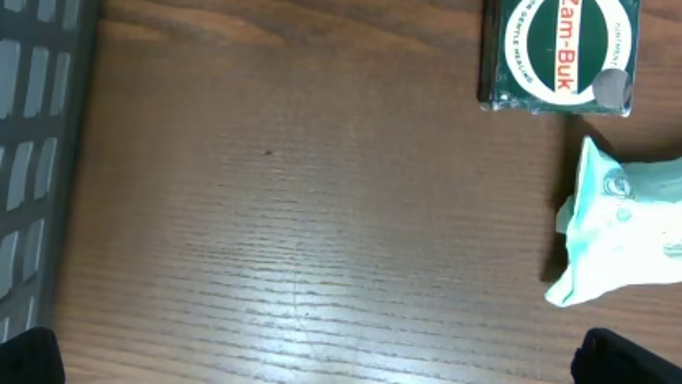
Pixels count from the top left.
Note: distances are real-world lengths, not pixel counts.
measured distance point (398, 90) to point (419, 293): 10.4 cm
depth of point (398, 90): 26.4 cm
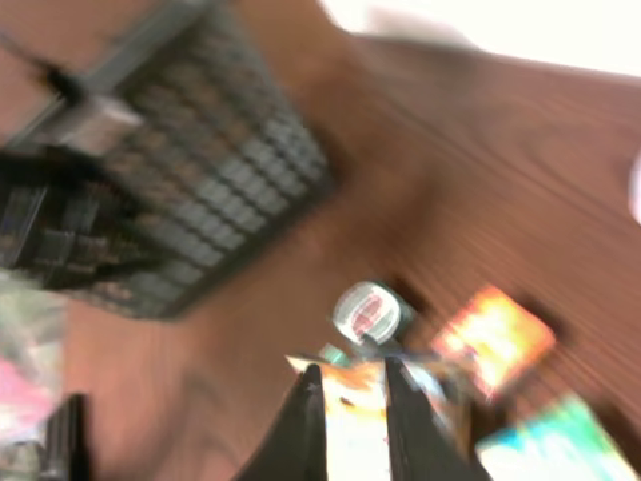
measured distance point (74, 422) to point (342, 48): 76.9 cm
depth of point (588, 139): 39.5 cm
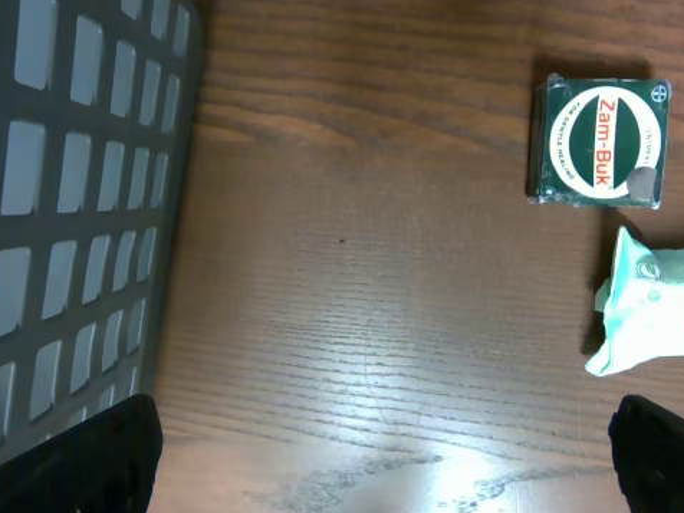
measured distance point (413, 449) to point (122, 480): 21.9 cm
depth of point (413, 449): 27.9 cm
